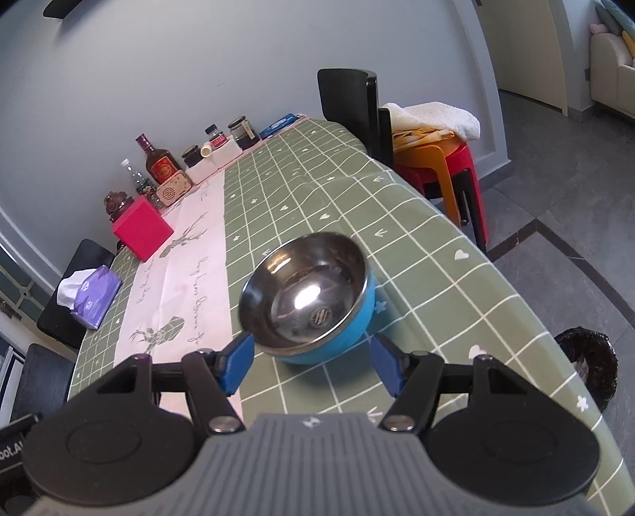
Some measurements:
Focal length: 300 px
Pick the farther one: the spot at pixel <537, 381> or the spot at pixel <337, 88>. The spot at pixel <337, 88>.
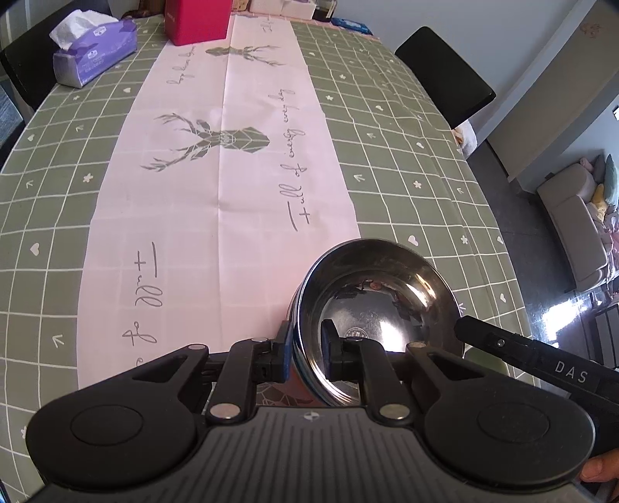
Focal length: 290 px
Pick the farther one: the spot at pixel <164, 372> or the spot at pixel <357, 213>. The spot at pixel <357, 213>.
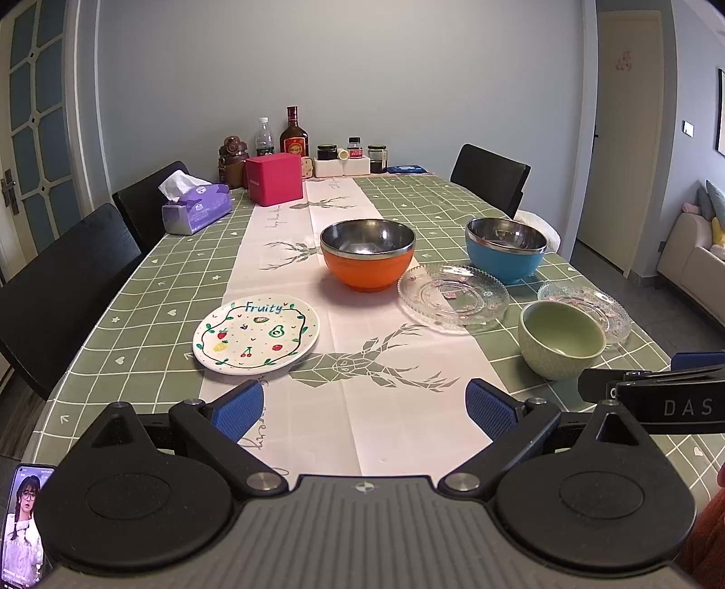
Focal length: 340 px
Pick the farther one: the spot at pixel <348, 42> or the spot at pixel <382, 425>. The spot at pixel <348, 42>.
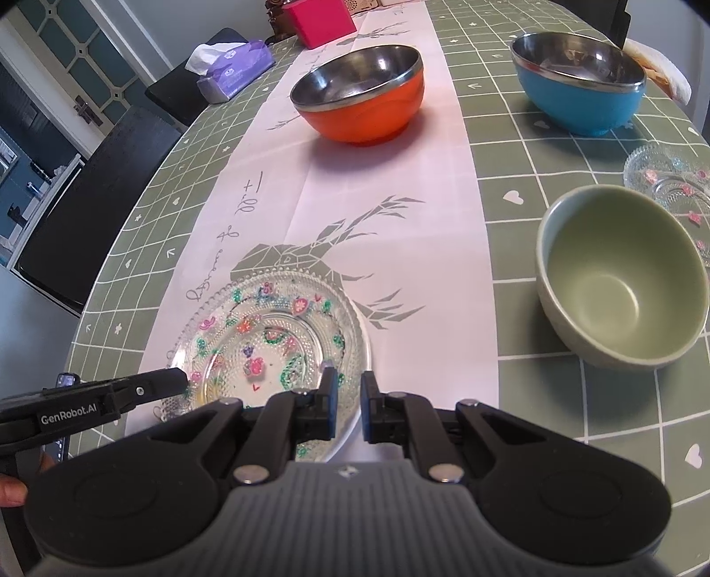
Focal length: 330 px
Pick the farther one: the spot at pixel <239, 199> or the spot at pixel <531, 108>. The spot at pixel <239, 199>.
